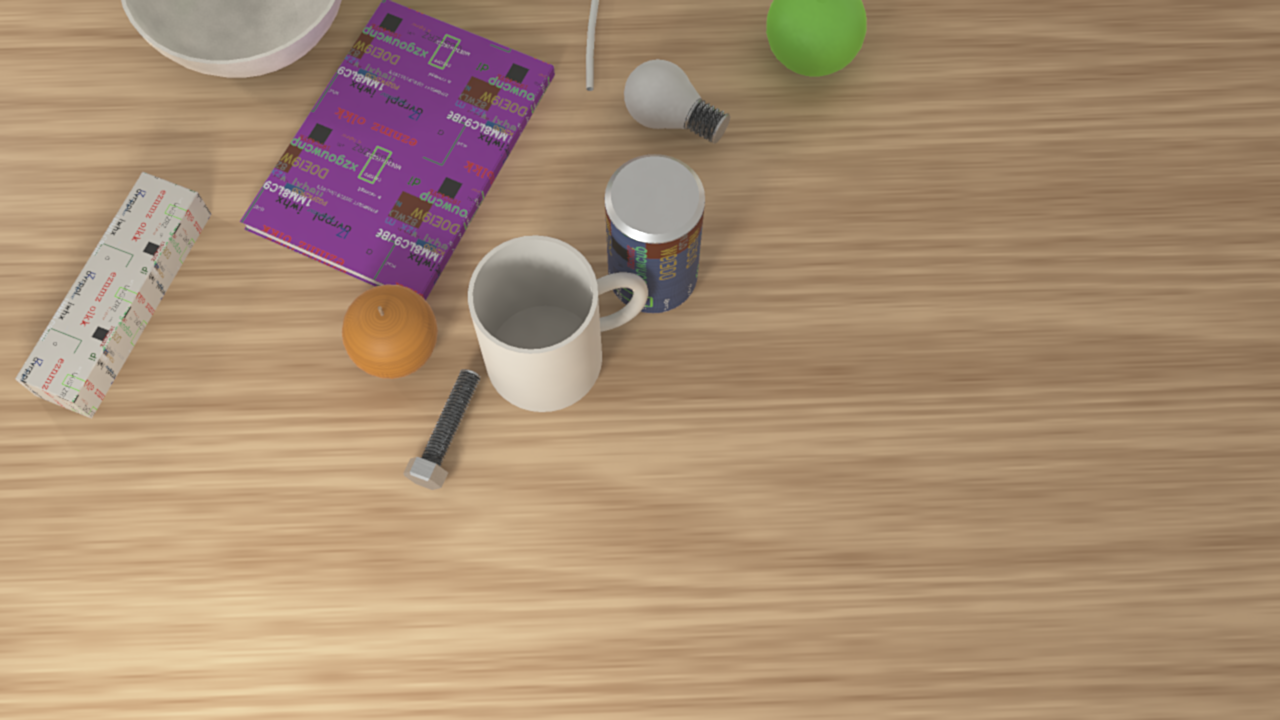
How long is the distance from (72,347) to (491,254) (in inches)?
12.15

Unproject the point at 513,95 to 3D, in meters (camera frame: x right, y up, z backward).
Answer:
(-0.098, 0.204, -1.029)

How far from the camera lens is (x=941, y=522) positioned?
91.8cm

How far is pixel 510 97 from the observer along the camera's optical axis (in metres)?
1.028

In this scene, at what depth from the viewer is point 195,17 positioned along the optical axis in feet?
3.487

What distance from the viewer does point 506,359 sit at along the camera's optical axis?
0.864 metres

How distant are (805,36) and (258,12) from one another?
1.434 feet

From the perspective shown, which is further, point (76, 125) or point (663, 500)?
point (76, 125)

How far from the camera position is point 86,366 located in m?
0.921

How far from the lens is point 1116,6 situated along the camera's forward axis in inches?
42.39

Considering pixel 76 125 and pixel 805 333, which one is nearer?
pixel 805 333

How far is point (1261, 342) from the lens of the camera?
3.175ft

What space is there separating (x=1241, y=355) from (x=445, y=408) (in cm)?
57.3

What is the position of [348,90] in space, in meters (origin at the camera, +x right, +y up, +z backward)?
(-0.225, 0.208, -1.030)

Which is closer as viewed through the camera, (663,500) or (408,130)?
(663,500)

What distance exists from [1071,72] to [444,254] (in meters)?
0.512

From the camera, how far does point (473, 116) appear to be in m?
1.022
